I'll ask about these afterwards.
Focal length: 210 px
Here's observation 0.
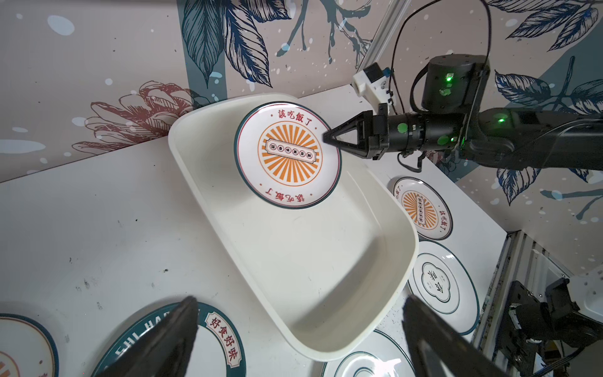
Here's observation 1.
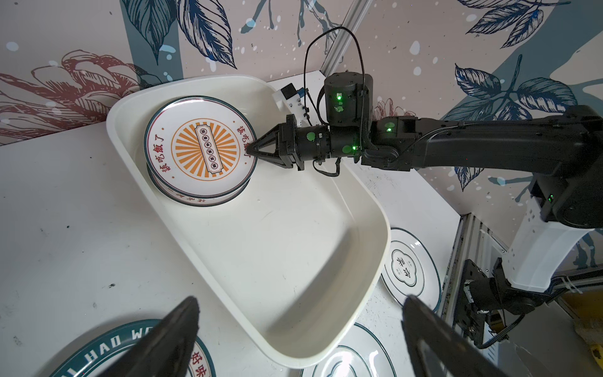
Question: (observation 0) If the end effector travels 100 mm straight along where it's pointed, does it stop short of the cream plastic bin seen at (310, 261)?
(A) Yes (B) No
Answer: (A)

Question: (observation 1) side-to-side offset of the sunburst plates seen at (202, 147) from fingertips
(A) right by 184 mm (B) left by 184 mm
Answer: (B)

